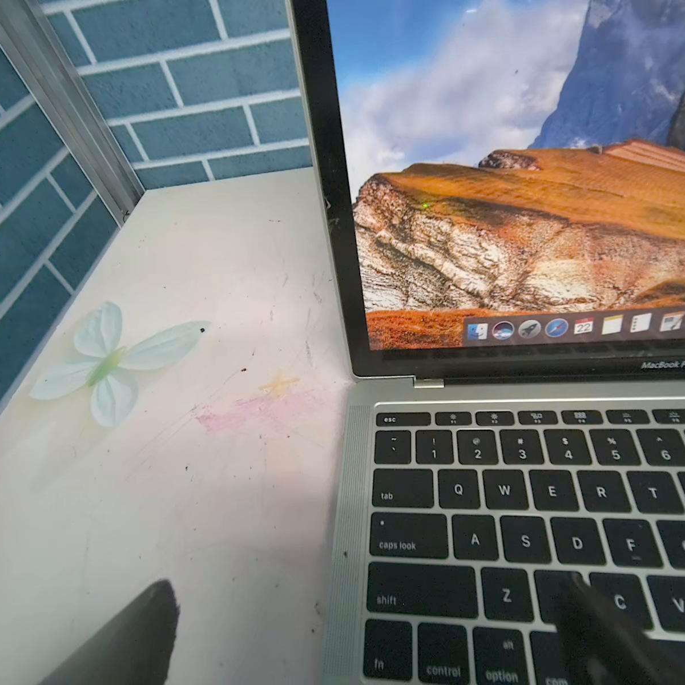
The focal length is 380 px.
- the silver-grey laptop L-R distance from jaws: 0.09 m right
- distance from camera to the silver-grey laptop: 0.13 m
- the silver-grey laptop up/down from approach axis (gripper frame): 0.08 m up
